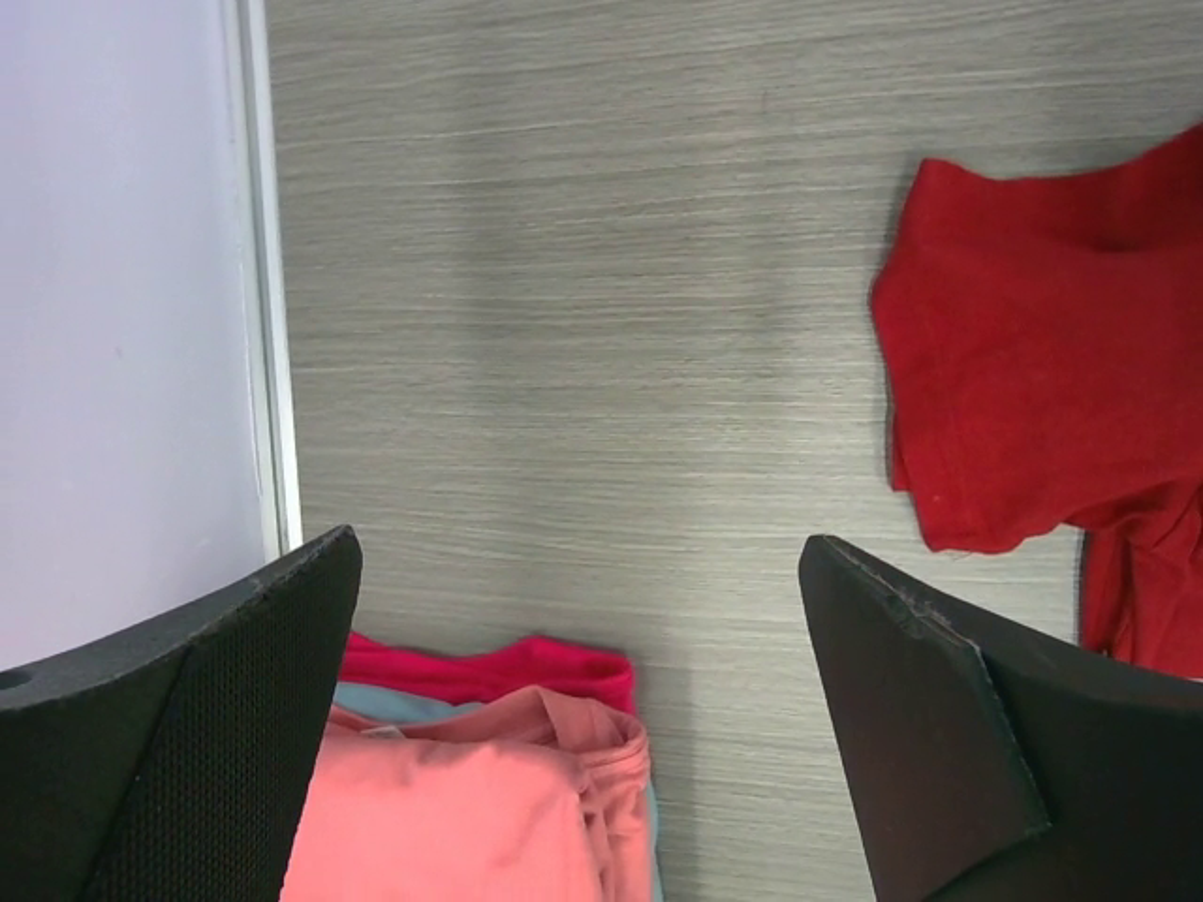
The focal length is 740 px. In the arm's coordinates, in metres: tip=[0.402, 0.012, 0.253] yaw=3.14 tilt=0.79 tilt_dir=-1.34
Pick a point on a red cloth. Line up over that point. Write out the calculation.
Red cloth: at (1038, 301)
Where the gripper would land: (694, 440)
Error right in the picture ≈ 0.153 m
Error up in the picture ≈ 0.066 m
Picture right, in the arm's axes = (cos(yaw), sin(yaw)) = (cos(3.14), sin(3.14)) = (-1.000, 0.002)
Picture up, in the arm's axes = (-sin(yaw), cos(yaw)) = (-0.002, -1.000)
Move = error right × picture right + error up × picture up = 0.153 × (-1.000, 0.002) + 0.066 × (-0.002, -1.000) = (-0.153, -0.066) m
Target = tip + move = (0.402, 0.012) + (-0.153, -0.066) = (0.249, -0.054) m
Distance to move = √((-0.153)² + (-0.066)²) = 0.167 m
Lined up before moving (within 0.02 m)? 0.167 ≥ 0.02, so no
